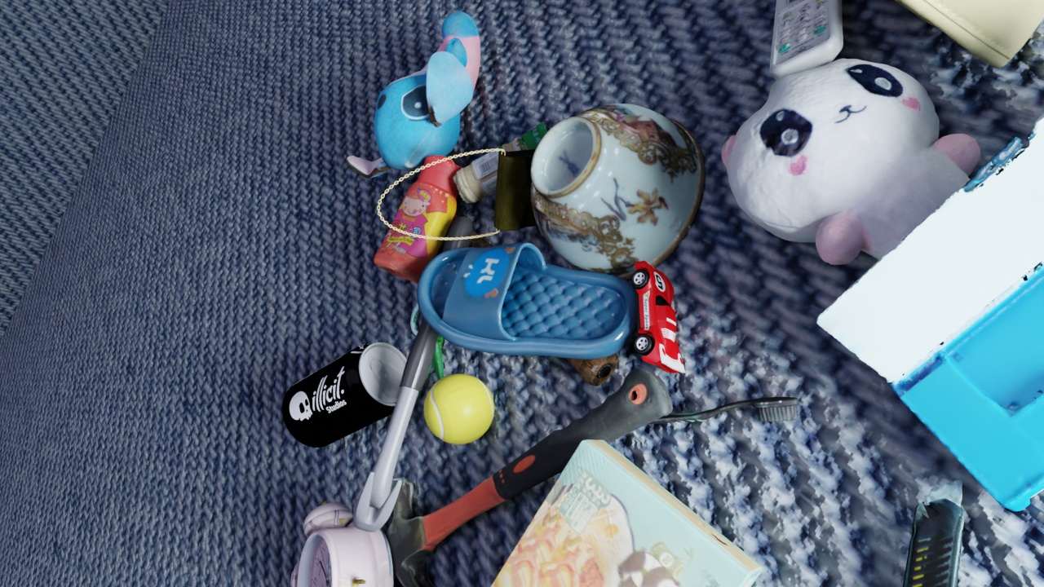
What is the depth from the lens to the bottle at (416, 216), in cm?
79.4
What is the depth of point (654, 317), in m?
0.58
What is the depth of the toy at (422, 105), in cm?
86.2
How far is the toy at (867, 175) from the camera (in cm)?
47.3
